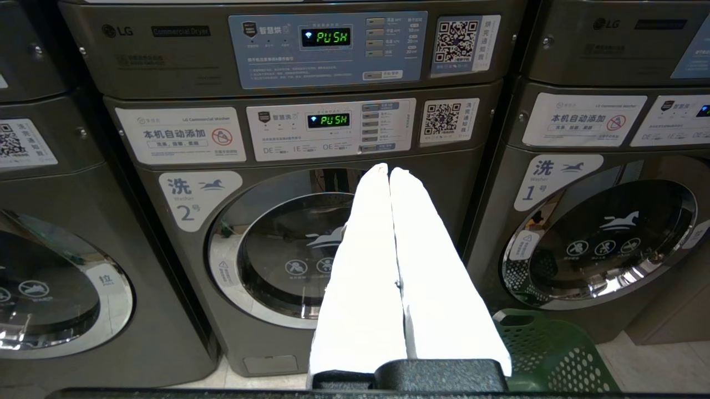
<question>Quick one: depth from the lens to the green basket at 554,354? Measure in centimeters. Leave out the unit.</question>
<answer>108.9</answer>
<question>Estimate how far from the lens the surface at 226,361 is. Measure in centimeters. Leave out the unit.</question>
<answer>121.1</answer>
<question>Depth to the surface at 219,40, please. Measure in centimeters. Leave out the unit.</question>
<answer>49.5</answer>
